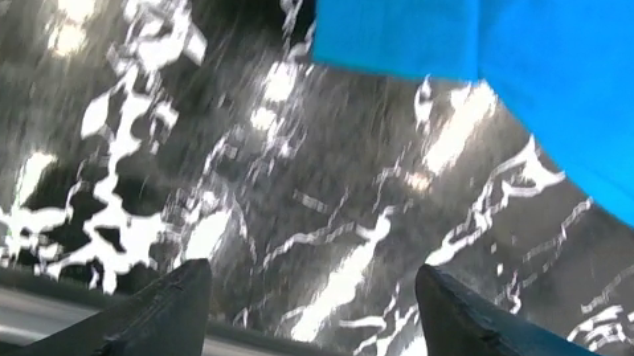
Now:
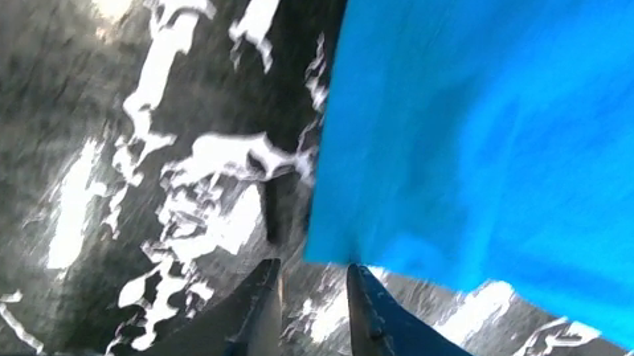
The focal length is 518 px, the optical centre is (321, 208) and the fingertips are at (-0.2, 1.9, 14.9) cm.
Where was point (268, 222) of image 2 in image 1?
[232, 21]
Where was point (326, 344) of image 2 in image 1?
[290, 191]
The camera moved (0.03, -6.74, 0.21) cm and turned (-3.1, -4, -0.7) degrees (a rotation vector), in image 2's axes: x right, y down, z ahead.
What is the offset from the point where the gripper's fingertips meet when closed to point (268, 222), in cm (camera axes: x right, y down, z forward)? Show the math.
Same point in image 1: (232, 21)
Lens distortion: small
Corrected for the turn = (232, 21) rotated by (3.1, 4, 0.7) degrees = (270, -10)
Shift in y = -10 − 222 = -232 px
Pixels from centre = -10 − 208 = -218 px
Depth = (focal length × move down − pixels from centre × move ahead) ÷ shift = (518 × (-6.74) − (-218) × 0.21) ÷ (-232) = (-3491.32 − (-45.78)) ÷ (-232) = -3445.54 ÷ (-232) = 14.9 cm
Right of the camera = (x − centre x) × depth ÷ focal length = (268 − 321) × 14.9 ÷ 518 = -1.5 cm
Down from the camera = (y − centre y) × depth ÷ focal length = (222 − 208) × 14.9 ÷ 518 = 0.4 cm
From the fingertips = (right, down, depth) − fingertips = (-1.5, 0.4, 14.9) − (-0.2, 1.9, 14.9) = (-1.3, -1.5, 0.0) cm
Would closing now pinch that exact spot? maybe
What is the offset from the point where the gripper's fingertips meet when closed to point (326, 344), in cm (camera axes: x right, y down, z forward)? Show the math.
Same point in image 1: (290, 191)
Lens distortion: small
Corrected for the turn = (290, 191) rotated by (3.1, 4, 0.7) degrees = (327, 163)
Shift in y = 163 − 344 = -181 px
Pixels from centre = 163 − 208 = -45 px
Depth = (focal length × move down − pixels from centre × move ahead) ÷ shift = (518 × (-6.74) − (-45) × 0.21) ÷ (-181) = (-3491.32 − (-9.45)) ÷ (-181) = -3481.87 ÷ (-181) = 19.2 cm
Right of the camera = (x − centre x) × depth ÷ focal length = (326 − 321) × 19.2 ÷ 518 = 0.2 cm
Down from the camera = (y − centre y) × depth ÷ focal length = (344 − 208) × 19.2 ÷ 518 = 5.0 cm
From the fingertips = (right, down, depth) − fingertips = (0.2, 5.0, 19.2) − (-0.2, 1.9, 14.9) = (0.4, 3.1, 4.3) cm
Would closing now pinch that exact spot? no
